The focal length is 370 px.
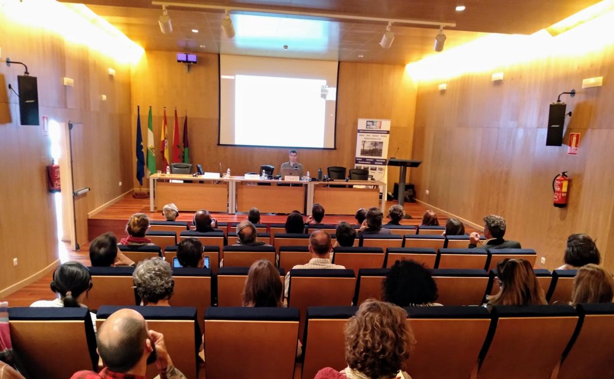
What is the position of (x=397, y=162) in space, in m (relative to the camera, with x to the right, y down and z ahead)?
(1.79, -0.54, 7.34)

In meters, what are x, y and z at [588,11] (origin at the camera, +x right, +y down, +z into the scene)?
(3.66, -2.31, 4.80)

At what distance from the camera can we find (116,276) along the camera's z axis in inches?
104

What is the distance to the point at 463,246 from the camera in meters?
4.25

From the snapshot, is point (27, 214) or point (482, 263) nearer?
point (482, 263)

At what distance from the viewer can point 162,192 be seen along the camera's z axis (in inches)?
294

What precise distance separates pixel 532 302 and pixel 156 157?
30.9 feet

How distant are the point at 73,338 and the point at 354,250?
2308 millimetres

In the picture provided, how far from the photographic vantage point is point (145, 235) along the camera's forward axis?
395cm

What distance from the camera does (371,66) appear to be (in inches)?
396

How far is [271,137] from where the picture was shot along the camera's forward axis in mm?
9977

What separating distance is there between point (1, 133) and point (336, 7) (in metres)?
4.38

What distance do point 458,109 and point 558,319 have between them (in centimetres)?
674

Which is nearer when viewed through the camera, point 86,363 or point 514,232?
point 86,363

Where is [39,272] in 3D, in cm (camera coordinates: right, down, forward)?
(-356, 110, 492)

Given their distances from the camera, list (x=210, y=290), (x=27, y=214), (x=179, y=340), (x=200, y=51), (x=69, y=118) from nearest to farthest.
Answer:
(x=179, y=340), (x=210, y=290), (x=27, y=214), (x=69, y=118), (x=200, y=51)

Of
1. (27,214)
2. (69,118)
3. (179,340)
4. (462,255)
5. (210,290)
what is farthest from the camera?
(69,118)

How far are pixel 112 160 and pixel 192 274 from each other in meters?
6.53

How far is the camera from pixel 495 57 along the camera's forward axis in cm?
686

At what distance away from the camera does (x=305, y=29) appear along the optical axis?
6.79m

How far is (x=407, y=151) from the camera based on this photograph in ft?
35.0

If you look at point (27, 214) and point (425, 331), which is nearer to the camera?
point (425, 331)

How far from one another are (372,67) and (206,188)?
5.66m
